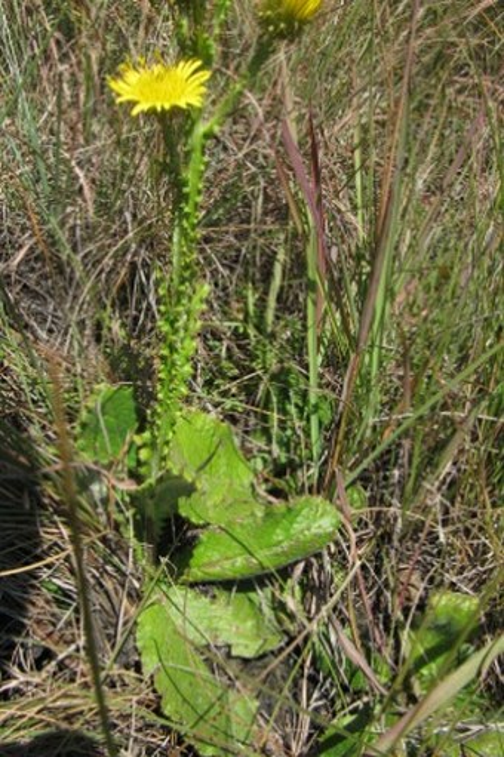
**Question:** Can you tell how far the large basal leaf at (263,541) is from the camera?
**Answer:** 87.0 cm.

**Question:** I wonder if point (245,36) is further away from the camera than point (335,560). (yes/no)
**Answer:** Yes.

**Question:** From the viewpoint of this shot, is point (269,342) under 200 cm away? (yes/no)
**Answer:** Yes.

